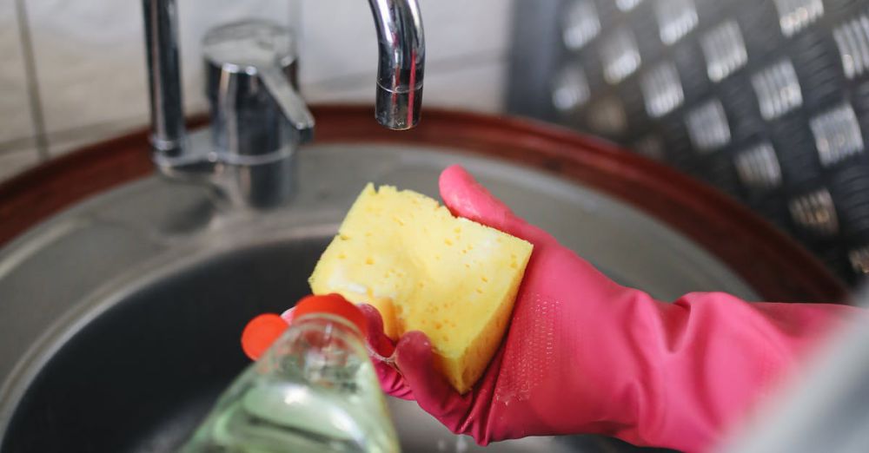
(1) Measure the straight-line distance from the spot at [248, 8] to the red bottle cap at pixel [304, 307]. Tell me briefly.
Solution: Roughly 0.293 m in a straight line.
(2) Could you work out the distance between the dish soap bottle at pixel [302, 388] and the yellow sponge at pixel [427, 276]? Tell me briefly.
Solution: Approximately 0.105 m.
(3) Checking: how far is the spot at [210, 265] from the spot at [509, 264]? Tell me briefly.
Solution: Roughly 0.172 m in a straight line.
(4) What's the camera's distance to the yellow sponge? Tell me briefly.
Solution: Roughly 0.538 m from the viewpoint.
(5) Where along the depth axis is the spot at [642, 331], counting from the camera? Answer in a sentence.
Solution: I'd estimate 0.546 m.
